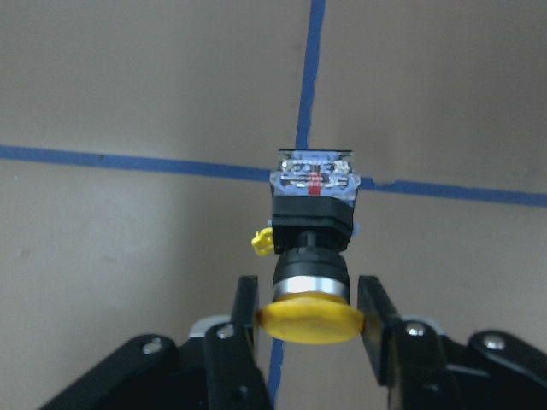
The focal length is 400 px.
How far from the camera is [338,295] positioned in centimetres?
13.7

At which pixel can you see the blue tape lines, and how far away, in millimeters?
(129,159), 281 millimeters

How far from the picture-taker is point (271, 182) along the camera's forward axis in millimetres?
163

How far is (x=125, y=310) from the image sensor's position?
0.29m

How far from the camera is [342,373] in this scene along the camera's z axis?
295 mm

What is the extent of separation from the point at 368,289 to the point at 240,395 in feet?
0.24

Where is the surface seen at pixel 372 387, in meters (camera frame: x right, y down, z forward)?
(0.068, 0.137, 0.297)

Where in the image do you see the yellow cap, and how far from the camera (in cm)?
[309,324], 13.2 cm

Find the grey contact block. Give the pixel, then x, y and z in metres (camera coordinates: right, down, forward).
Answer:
(313, 178), at (0.013, -0.010, 0.162)

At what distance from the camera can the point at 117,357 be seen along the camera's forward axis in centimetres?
10.2

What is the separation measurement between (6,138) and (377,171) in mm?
262

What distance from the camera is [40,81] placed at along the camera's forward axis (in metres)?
0.28

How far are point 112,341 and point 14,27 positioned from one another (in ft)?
0.75

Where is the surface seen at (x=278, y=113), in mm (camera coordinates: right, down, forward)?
(-2, -64, 283)

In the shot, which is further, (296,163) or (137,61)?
(137,61)

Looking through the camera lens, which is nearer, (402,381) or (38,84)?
(402,381)

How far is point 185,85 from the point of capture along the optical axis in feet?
0.92

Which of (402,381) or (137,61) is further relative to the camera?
(137,61)

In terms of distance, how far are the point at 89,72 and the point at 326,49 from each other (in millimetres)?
167

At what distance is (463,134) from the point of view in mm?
289

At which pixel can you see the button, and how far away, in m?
(311, 218), 0.150 m
